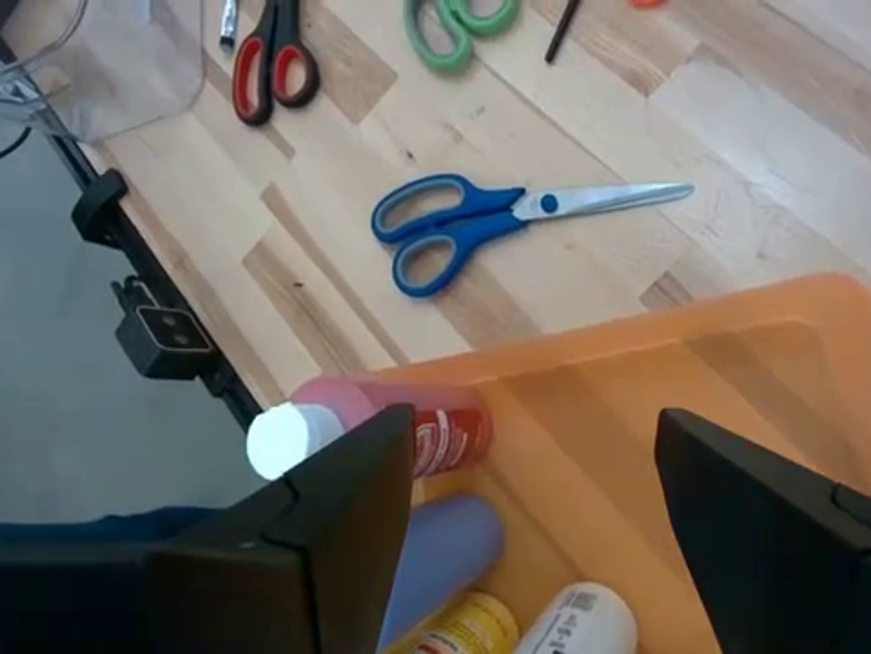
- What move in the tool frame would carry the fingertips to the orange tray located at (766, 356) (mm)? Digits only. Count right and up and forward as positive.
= 136, -65, 189
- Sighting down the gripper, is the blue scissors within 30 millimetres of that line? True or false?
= True.
